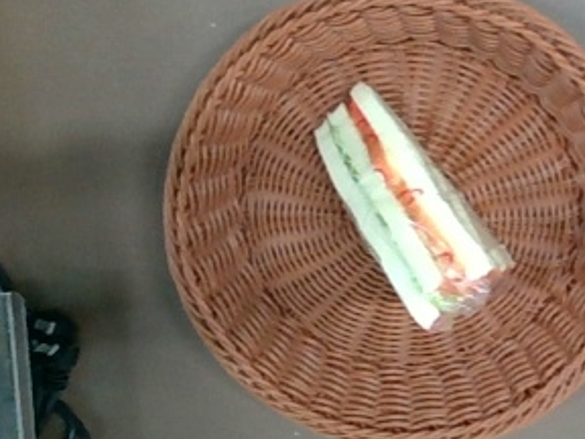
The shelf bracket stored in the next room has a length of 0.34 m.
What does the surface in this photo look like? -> It is a plain, flat, grey-brown surface.
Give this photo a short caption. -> Sandwich in a woven basket
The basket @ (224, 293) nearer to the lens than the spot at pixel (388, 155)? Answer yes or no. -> no
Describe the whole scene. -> A round, reddish-brown woven basket rests on a plain grey-brown surface, with a sandwich lying inside it. The sandwich has white bread with red and green filling showing. At the lower left edge there is part of a grey object with something black beside it.
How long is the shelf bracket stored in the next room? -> The shelf bracket is 0.34 m long.
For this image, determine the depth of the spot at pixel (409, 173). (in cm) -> 42.6 cm
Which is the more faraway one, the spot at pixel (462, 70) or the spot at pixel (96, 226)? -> the spot at pixel (96, 226)
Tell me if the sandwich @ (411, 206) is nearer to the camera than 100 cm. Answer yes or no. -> yes
